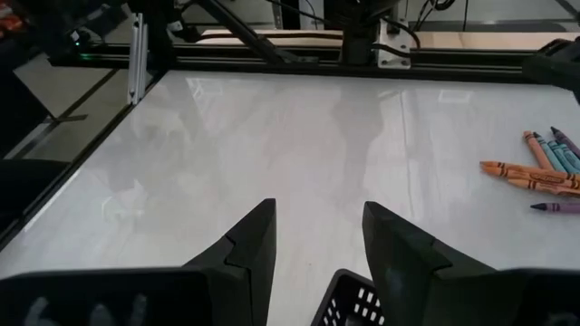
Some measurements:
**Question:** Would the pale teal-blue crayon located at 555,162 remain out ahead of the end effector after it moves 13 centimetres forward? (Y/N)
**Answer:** Y

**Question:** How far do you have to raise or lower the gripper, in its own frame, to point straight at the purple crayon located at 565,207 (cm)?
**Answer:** Down by 9.0 centimetres

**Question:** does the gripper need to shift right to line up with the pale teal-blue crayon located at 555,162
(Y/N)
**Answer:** Y

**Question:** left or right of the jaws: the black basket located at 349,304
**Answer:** Right

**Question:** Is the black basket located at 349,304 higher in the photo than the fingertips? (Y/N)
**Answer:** N

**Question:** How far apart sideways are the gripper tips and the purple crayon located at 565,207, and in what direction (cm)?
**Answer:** Right by 26.8 centimetres

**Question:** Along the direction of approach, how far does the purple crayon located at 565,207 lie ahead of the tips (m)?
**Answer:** 0.168 metres

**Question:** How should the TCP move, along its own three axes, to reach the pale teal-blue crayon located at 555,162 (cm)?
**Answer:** Right by 29.0 centimetres; down by 5.9 centimetres; forward by 21.7 centimetres

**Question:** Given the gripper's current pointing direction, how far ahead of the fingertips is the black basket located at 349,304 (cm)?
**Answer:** 8.8 centimetres

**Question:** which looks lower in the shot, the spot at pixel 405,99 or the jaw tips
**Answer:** The jaw tips

